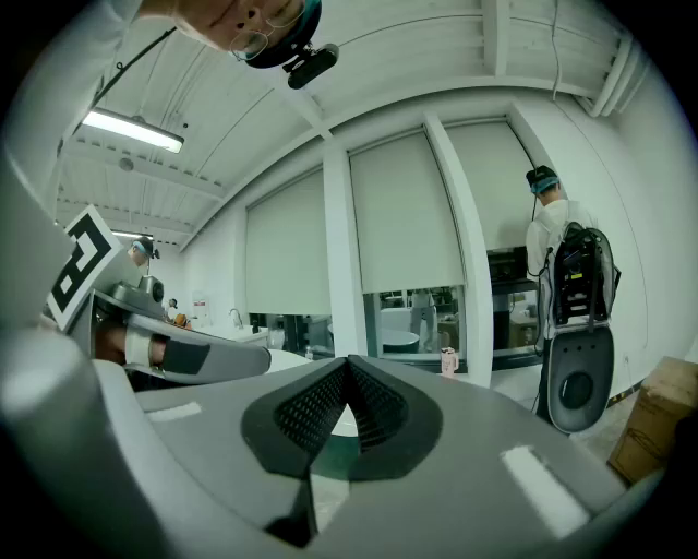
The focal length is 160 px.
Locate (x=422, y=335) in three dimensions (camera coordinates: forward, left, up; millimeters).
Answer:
(1837, -917, -711)

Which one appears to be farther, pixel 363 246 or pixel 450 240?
pixel 363 246

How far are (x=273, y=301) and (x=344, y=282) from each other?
111.0cm

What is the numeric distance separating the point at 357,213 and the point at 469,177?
39.64 inches

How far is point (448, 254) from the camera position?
3.514 feet

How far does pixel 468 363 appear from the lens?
100.5 cm

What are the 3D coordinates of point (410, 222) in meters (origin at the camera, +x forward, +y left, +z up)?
(1.223, -0.504, 0.435)

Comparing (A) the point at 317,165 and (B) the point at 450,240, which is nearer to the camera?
(B) the point at 450,240

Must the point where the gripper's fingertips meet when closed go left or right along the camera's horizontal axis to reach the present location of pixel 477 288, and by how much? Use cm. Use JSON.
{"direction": "right", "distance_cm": 77.5}

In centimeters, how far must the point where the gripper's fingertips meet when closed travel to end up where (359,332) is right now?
122.2

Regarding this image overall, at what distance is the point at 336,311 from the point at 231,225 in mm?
2340

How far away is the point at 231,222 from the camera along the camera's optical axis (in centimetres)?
232.6

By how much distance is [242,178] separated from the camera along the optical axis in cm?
191.9

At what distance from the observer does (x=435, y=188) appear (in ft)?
3.713

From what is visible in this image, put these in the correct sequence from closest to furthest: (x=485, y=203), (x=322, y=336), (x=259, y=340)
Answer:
(x=485, y=203) < (x=259, y=340) < (x=322, y=336)

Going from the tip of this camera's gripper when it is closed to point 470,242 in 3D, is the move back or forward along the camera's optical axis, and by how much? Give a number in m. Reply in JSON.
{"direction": "forward", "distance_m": 0.747}

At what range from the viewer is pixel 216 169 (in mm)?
1789

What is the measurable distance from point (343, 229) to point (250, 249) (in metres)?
1.720

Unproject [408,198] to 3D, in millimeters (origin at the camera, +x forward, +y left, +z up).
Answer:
(1237, -506, 650)

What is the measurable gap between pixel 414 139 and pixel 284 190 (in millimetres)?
1685

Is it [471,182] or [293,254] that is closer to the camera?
[471,182]

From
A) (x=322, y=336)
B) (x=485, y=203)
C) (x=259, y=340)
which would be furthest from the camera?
(x=322, y=336)

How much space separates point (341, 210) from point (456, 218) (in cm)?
90.8

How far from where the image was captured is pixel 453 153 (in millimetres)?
901

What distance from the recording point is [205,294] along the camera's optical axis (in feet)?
8.998

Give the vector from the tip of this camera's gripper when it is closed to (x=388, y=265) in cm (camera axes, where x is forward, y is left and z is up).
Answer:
(118.0, -34.0, 14.2)

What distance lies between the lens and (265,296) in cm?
199.8
